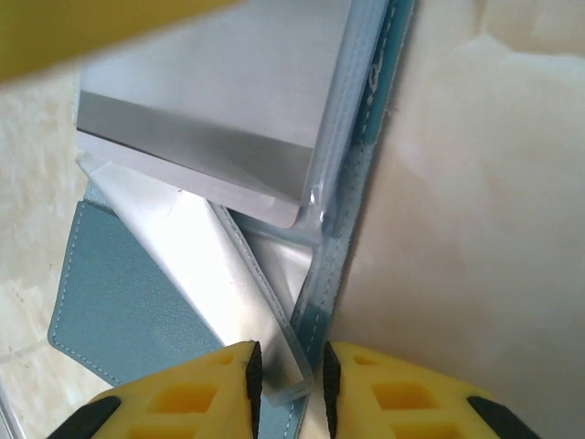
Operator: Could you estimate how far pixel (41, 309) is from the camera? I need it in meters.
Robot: 0.175 meters
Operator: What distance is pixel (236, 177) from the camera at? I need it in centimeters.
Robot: 9.3 centimeters
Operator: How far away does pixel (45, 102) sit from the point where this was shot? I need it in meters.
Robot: 0.161 meters
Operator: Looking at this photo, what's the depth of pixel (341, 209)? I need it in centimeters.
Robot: 8.8 centimeters
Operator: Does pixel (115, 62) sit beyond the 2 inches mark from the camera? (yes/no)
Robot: yes
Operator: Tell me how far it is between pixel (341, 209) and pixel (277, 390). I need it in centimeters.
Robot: 5.2 centimeters
